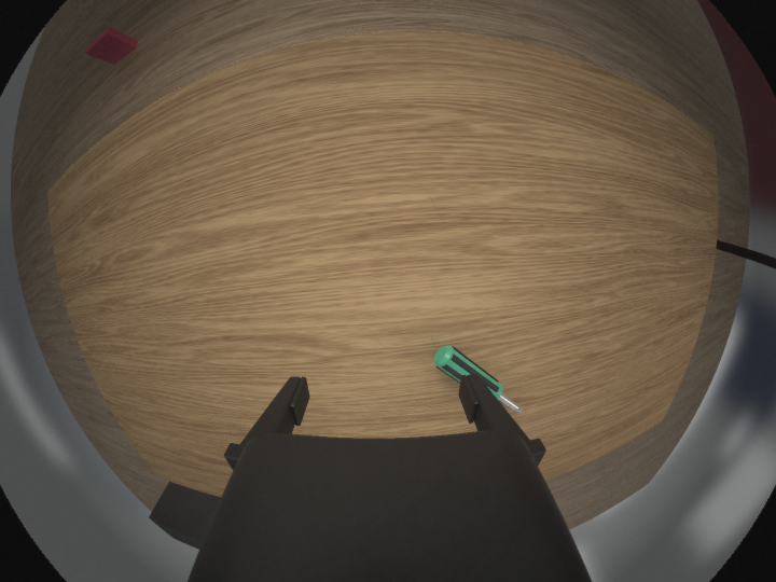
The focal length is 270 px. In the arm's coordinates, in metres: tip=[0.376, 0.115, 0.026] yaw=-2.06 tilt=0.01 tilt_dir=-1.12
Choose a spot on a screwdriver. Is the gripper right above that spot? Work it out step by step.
Screwdriver: pixel (466, 366)
Going straight down, the gripper lands at: (382, 303)
Error right in the picture ≈ 0.066 m
Error up in the picture ≈ -0.048 m
Picture right, in the arm's axes = (cos(yaw), sin(yaw)) = (cos(-2.06), sin(-2.06)) = (-0.470, -0.883)
Picture up, in the arm's axes = (-sin(yaw), cos(yaw)) = (0.883, -0.470)
Move = error right * picture right + error up * picture up = 0.066 * (-0.470, -0.883) + (-0.048) * (0.883, -0.470) = (-0.073, -0.036) m
New position = tip + move = (0.376, 0.115) + (-0.073, -0.036) = (0.303, 0.079) m
Distance to move = sqrt((-0.073)^2 + (-0.036)^2) = 0.081 m
Lined up (within 0.02 m)? 0.081 >= 0.02, so no
